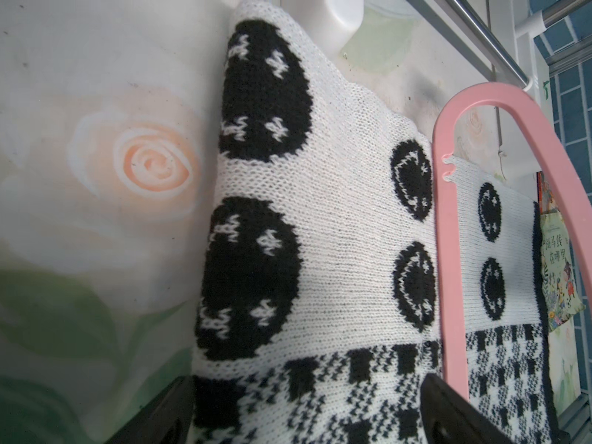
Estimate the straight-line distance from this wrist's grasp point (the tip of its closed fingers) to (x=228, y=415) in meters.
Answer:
0.03

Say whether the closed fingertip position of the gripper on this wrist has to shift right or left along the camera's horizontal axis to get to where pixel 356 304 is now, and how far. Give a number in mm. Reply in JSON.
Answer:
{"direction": "right", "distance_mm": 31}

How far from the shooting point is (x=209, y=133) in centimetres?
13.5

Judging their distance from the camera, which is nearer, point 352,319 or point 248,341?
point 248,341

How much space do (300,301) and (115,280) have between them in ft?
0.26

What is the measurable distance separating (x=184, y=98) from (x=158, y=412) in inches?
4.95

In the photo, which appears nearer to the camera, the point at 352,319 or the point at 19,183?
the point at 19,183

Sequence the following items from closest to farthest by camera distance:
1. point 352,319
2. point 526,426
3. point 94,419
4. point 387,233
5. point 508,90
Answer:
point 94,419
point 352,319
point 387,233
point 508,90
point 526,426

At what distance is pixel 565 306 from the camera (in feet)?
1.42

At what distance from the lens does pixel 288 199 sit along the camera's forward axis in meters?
0.12

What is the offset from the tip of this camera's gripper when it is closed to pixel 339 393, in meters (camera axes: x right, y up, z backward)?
(0.019, -0.028, -0.033)

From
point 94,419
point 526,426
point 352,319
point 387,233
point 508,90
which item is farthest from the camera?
point 526,426

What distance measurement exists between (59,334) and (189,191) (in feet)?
0.23

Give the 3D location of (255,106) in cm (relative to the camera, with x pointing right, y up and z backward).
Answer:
(-1.8, 4.8, -11.6)

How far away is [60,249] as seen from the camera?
98 mm

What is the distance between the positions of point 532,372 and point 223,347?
38.3cm

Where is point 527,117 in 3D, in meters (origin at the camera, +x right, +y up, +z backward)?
(0.182, 0.077, -0.193)

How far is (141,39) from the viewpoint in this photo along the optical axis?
0.406 feet

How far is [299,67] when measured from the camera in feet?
0.43

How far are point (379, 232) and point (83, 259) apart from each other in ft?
0.50

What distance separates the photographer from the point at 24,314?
0.09 metres

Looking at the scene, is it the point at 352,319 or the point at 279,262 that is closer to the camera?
the point at 279,262

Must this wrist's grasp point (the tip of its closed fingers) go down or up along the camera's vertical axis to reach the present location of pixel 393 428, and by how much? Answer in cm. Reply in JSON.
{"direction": "down", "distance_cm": 6.3}

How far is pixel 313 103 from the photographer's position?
5.37 inches

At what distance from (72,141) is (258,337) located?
105 millimetres

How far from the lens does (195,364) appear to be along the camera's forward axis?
0.10m

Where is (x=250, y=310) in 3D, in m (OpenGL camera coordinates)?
(-0.018, -0.034, -0.101)
